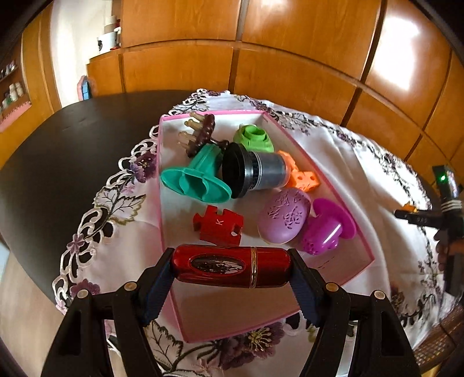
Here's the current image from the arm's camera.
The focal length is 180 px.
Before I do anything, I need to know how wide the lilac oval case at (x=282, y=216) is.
4.2 centimetres

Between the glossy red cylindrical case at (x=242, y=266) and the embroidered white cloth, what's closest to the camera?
the glossy red cylindrical case

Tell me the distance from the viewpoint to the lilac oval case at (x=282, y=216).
15.6 centimetres

